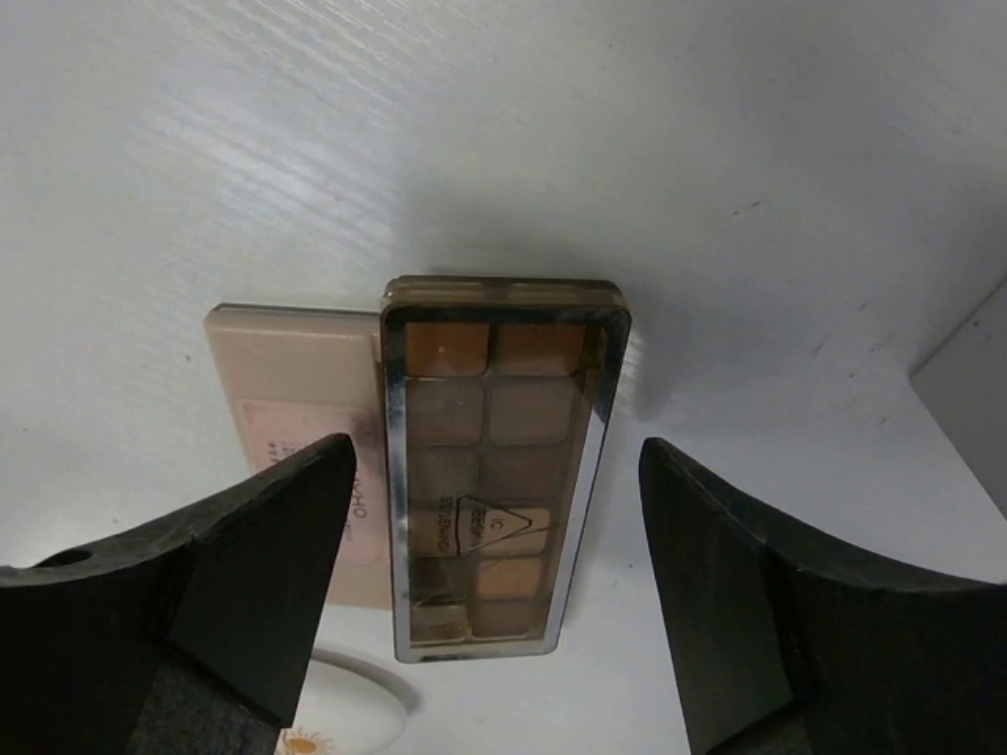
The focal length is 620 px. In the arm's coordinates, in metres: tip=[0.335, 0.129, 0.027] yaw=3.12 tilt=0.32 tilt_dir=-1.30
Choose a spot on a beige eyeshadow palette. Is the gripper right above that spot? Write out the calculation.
Beige eyeshadow palette: pixel (501, 365)
Where the gripper would land: (492, 452)
Offset right in the image ≈ 0.002 m
Offset up in the image ≈ 0.026 m
Image right, in the arm's axes = (cos(yaw), sin(yaw)) = (cos(3.12), sin(3.12)) = (-1.000, 0.022)
Image up, in the arm's axes = (-sin(yaw), cos(yaw)) = (-0.022, -1.000)
Move = offset right × image right + offset up × image up = 0.002 × (-1.000, 0.022) + 0.026 × (-0.022, -1.000) = (-0.003, -0.026) m
Goal = tip + move = (0.335, 0.129) + (-0.003, -0.026) = (0.332, 0.103) m
Length of the move = √((-0.003)² + (-0.026)²) = 0.026 m
Lined up (within 0.02 m)? 0.026 ≥ 0.02, so no
